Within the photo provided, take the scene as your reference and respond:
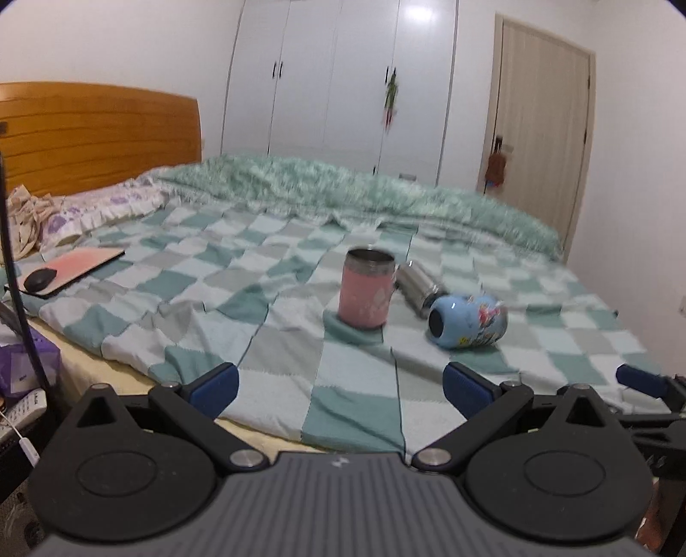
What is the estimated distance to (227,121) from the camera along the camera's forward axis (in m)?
2.191

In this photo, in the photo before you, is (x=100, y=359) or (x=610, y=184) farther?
(x=610, y=184)

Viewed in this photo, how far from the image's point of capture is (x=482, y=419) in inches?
2.93

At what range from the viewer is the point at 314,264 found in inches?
27.84

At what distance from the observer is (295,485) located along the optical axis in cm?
5.2

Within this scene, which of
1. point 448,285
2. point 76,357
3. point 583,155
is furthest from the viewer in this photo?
point 583,155

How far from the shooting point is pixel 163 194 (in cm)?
105.9

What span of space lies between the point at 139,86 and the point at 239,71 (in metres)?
1.019

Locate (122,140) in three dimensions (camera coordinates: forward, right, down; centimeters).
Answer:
(117.7, -108.2, -71.3)

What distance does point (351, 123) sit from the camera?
206.0cm

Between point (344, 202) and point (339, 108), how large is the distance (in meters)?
1.284

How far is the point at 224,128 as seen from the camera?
87.09 inches

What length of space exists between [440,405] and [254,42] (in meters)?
2.701

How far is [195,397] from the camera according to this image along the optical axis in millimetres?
99

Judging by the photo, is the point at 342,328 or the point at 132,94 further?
the point at 132,94

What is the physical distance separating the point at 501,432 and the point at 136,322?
471 mm

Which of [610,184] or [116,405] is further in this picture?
[610,184]

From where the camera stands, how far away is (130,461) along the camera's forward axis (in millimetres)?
49

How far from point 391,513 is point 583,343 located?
64.7cm

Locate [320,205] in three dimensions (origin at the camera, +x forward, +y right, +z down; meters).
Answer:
(1.160, -0.085, -0.297)

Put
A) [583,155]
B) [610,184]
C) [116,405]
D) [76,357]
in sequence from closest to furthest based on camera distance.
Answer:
[116,405] → [76,357] → [610,184] → [583,155]

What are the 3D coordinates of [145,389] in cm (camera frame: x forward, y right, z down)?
(30.3, -22.6, 11.8)

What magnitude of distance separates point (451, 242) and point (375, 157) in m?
1.333
